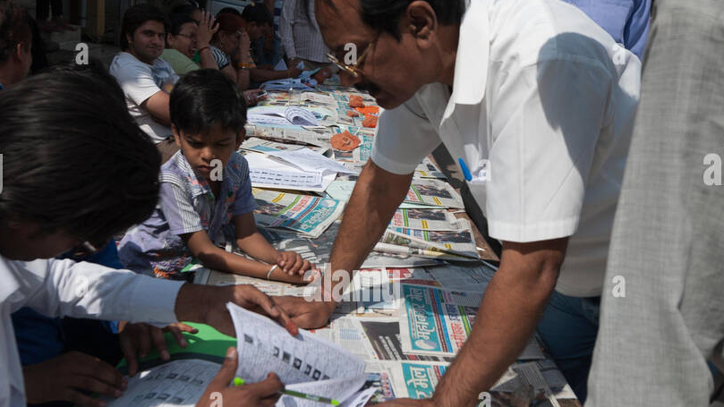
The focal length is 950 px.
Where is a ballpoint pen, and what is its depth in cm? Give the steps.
Pixel: (300, 394)
Edges: (234, 380), (339, 403)
Span in pixels = √((339 − 234)² + (403 − 380)²) = 107 px
Physical span ≈ 11.8 cm
Distance from the camera = focal length × physical span ÷ span in pixels = 950 × 11.8 ÷ 107 = 104.8 cm
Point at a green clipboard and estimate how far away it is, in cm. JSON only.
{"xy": [193, 348], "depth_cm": 123.7}
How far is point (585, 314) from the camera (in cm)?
130.5
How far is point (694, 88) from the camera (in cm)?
68.1
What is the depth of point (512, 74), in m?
1.03
